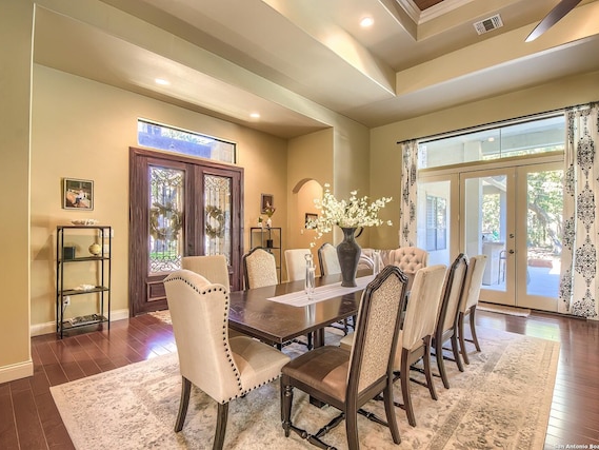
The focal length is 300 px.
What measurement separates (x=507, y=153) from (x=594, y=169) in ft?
3.79

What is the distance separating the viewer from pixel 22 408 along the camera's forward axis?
2194 millimetres

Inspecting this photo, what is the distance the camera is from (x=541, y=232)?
15.1ft

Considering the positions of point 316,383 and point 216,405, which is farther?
point 216,405

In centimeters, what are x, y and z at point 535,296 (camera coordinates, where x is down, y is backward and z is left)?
(112, -464, -371)

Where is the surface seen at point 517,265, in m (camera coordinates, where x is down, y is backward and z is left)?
(0.65, -4.81, -3.55)

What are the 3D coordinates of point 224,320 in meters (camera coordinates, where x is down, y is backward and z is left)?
(0.48, -1.54, 0.37)

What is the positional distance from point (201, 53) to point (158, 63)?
1.70 ft

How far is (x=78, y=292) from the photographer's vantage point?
12.4 feet

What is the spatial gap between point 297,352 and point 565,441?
2116 mm

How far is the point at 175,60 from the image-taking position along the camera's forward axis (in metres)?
3.46

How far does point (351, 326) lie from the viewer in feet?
12.8

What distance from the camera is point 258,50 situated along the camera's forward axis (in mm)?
3701

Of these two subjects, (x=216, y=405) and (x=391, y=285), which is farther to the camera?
(x=216, y=405)

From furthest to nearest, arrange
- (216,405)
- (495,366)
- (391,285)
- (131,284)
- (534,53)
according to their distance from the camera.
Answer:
(131,284), (534,53), (495,366), (216,405), (391,285)

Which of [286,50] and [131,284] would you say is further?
[131,284]

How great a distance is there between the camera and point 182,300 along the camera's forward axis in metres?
1.59

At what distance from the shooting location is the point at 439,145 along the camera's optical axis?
5.74 m

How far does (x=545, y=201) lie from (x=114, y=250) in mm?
6440

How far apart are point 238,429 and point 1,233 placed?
8.11 ft

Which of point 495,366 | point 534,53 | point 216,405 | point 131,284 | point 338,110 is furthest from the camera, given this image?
point 338,110

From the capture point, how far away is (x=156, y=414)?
82.7 inches

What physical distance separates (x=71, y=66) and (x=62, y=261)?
91.6 inches
